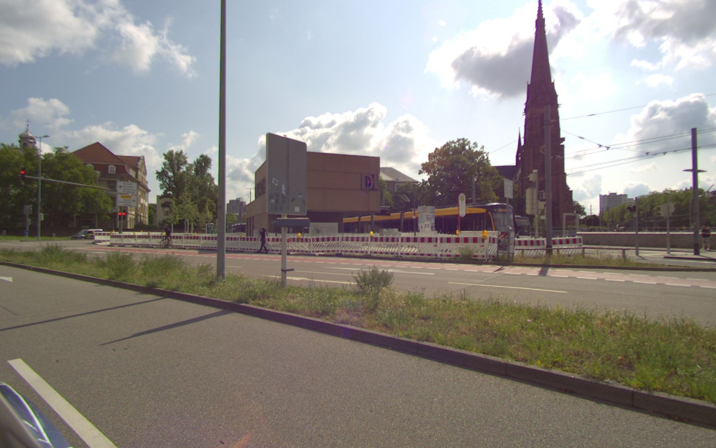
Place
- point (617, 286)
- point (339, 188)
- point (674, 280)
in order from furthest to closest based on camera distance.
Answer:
1. point (339, 188)
2. point (674, 280)
3. point (617, 286)

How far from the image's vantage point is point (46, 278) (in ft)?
40.3

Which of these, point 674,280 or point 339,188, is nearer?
point 674,280

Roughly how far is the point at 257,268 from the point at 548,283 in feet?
34.9

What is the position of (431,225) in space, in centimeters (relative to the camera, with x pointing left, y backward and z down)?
(-459, -2508, 9)

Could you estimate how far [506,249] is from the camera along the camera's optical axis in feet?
54.4

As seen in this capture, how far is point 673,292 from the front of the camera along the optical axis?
370 inches

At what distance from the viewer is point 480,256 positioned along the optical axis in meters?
17.0

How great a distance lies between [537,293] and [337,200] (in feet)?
80.3

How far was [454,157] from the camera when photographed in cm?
7870

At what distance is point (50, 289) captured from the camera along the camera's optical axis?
9.88 m

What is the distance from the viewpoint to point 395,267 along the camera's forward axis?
1591 cm

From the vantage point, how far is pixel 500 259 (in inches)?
660

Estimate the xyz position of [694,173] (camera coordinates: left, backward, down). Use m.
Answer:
(-19.28, -23.24, -2.83)

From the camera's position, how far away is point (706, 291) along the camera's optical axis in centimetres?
948

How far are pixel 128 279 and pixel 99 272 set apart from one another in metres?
3.49

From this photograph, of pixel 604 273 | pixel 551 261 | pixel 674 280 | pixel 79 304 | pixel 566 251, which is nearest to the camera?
pixel 79 304

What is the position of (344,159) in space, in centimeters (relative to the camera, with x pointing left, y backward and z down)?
(116, -3304, -524)

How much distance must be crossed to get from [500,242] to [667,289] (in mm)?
7247

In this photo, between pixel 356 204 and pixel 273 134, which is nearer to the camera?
pixel 273 134

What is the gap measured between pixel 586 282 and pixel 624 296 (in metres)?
2.01

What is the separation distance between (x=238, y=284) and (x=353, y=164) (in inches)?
965
